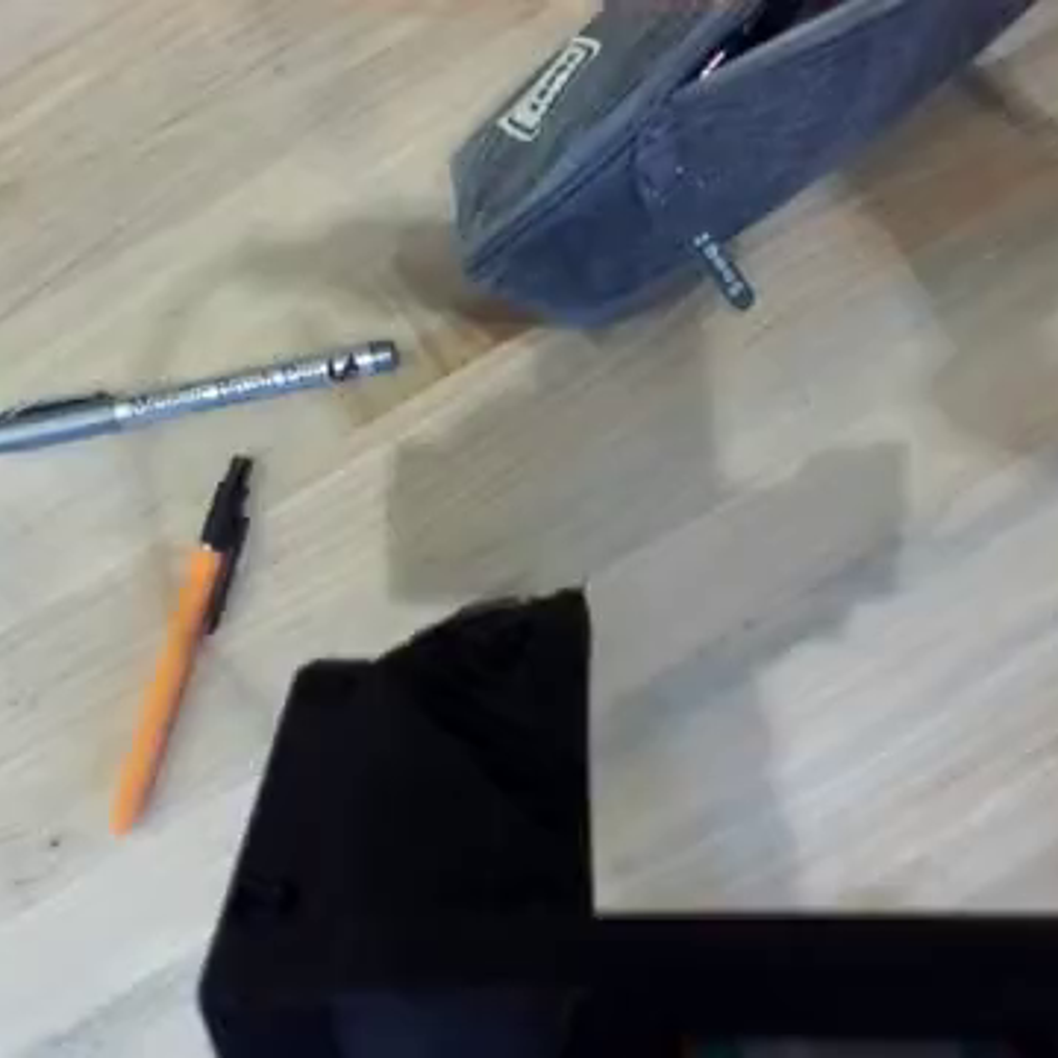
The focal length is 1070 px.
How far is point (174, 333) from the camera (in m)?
0.374
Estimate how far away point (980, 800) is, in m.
0.437
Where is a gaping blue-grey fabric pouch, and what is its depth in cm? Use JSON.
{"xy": [671, 127], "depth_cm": 29.7}
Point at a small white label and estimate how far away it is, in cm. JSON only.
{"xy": [521, 121], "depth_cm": 33.4}
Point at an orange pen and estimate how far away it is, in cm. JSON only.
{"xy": [227, 524], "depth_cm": 37.8}
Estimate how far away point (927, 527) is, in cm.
41.7
